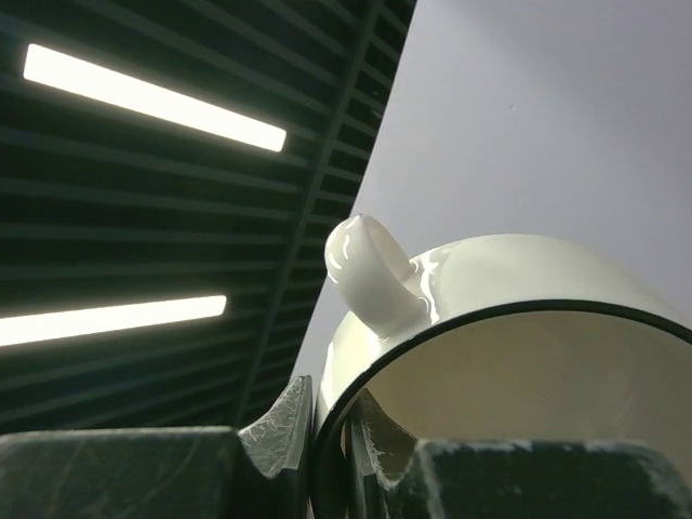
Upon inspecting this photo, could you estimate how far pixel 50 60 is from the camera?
1.287 metres

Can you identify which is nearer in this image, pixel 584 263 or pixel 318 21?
pixel 584 263

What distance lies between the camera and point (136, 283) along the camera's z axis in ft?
5.852

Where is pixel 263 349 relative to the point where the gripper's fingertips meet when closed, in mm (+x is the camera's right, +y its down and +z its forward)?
(-404, 408, 2157)

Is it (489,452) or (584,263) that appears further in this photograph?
(584,263)

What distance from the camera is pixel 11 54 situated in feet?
4.058

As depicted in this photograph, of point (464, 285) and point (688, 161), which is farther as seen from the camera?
point (688, 161)

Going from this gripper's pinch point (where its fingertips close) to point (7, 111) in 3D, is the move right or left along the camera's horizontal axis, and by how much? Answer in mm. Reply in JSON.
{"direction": "left", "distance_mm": 939}

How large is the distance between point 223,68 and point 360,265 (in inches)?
69.62

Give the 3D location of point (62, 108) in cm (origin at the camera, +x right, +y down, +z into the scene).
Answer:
(-84.4, -44.8, 137.2)

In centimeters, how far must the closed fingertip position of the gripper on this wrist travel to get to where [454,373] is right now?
4.0

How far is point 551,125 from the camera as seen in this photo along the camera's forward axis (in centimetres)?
69.7

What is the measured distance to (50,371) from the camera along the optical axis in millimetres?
1677

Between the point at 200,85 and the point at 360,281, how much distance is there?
5.717ft

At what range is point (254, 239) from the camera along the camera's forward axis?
2101 millimetres

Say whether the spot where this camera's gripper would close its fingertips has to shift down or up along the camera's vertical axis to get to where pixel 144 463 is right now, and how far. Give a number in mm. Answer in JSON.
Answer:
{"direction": "up", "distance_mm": 21}

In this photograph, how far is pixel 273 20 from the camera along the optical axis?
1738 mm

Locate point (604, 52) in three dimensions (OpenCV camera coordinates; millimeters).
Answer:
(359, -287, 654)

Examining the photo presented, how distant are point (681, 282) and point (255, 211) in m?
1.636

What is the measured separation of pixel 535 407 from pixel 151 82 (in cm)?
166.3

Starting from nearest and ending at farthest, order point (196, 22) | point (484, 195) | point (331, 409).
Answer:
point (331, 409) < point (484, 195) < point (196, 22)

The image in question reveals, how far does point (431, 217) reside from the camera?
2.626ft

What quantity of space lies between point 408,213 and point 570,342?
0.687 m

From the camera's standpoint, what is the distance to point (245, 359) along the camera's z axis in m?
2.316

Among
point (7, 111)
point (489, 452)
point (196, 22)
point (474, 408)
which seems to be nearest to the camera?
point (489, 452)

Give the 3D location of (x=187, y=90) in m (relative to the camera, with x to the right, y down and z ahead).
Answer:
(-0.552, -0.589, 1.625)

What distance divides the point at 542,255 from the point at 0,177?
1615mm
